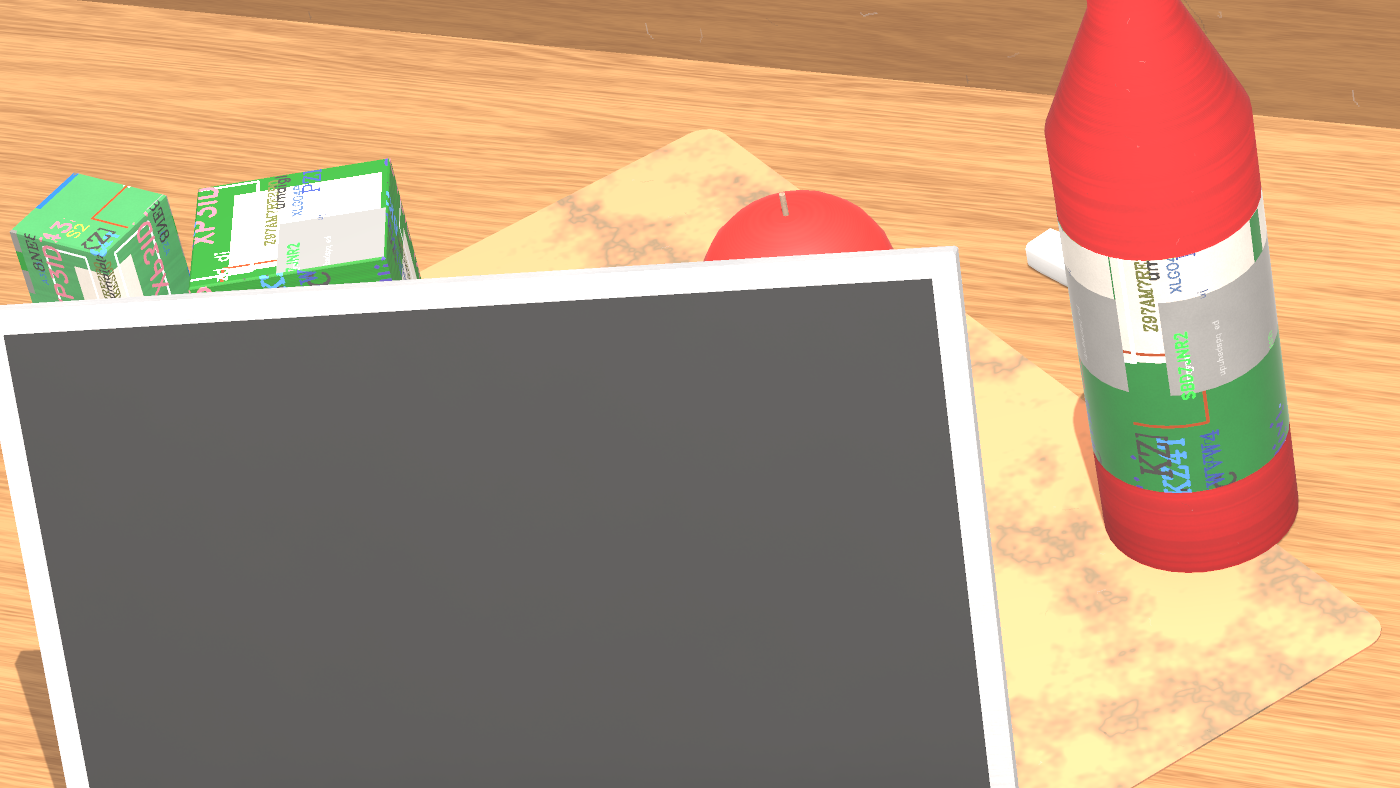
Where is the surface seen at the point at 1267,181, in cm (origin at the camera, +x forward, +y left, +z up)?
(197.8, -24.1, 9.0)

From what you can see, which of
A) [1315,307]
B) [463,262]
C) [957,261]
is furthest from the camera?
[463,262]

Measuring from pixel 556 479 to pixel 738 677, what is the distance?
0.098m

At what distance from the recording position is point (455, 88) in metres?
2.142

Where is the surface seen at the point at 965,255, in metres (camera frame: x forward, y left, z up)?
(1.973, -0.112, 0.059)

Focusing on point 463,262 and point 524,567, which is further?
point 463,262

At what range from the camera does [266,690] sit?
5.609ft

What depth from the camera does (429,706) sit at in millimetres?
1701

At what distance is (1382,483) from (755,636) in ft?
0.945

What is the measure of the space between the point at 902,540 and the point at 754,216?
0.919 ft

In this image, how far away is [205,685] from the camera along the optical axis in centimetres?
171.3

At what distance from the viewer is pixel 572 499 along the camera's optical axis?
1660mm

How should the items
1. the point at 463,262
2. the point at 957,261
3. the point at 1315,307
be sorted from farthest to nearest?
the point at 463,262, the point at 1315,307, the point at 957,261

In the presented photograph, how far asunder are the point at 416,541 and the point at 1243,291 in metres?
0.318

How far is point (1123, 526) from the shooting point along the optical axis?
1.791m

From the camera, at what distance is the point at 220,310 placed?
165.7 centimetres

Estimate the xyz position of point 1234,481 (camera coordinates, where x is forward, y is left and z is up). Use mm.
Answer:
(1761, -202, -33)

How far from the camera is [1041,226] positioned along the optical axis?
1.980m

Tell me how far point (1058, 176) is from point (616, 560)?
0.705 ft

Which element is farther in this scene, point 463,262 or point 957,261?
point 463,262

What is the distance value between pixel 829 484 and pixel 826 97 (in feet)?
1.553

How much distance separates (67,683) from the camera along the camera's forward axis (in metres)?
1.723

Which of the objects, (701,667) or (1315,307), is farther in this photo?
(1315,307)
